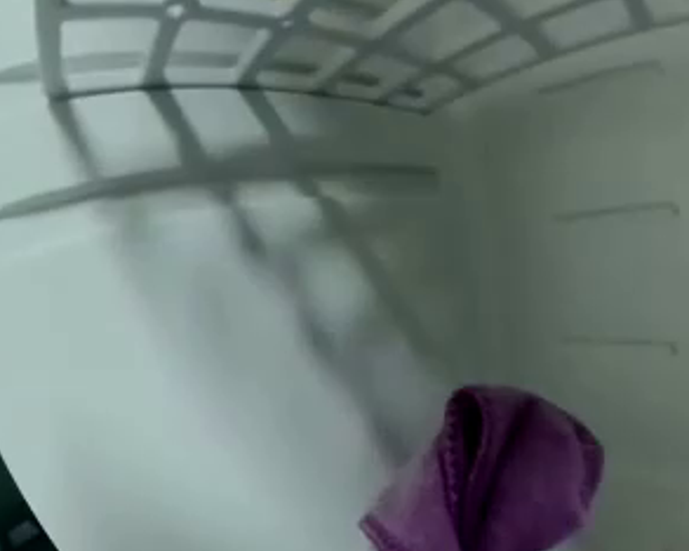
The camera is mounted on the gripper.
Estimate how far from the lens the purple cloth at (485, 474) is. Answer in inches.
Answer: 3.1in.
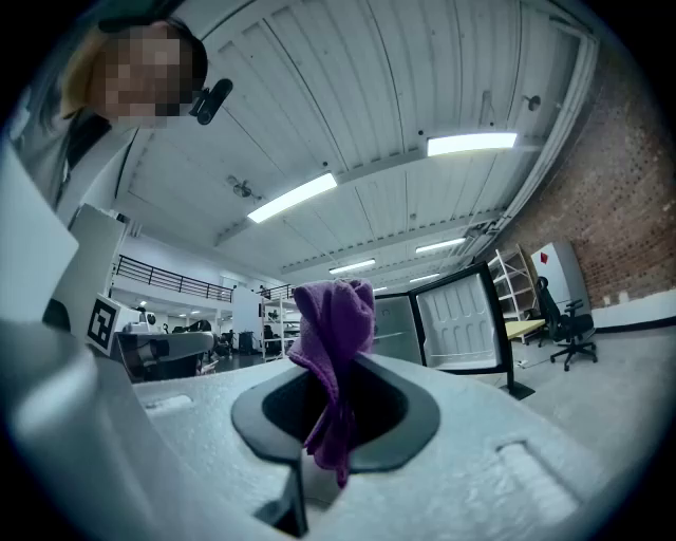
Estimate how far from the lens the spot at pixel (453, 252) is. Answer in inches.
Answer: 156.5in.
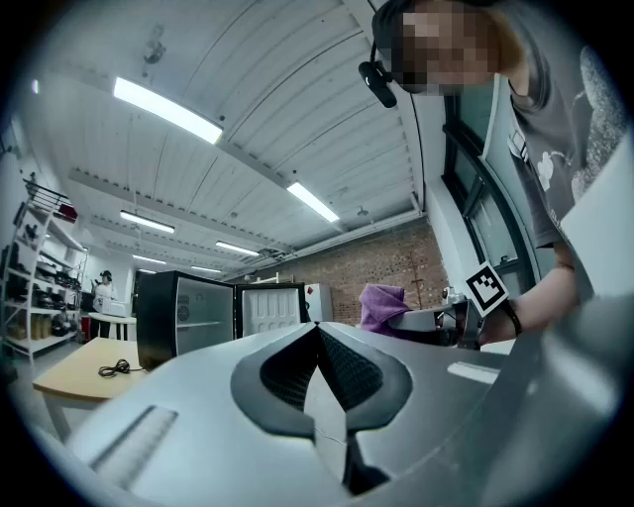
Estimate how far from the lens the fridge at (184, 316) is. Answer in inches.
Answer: 24.2in.
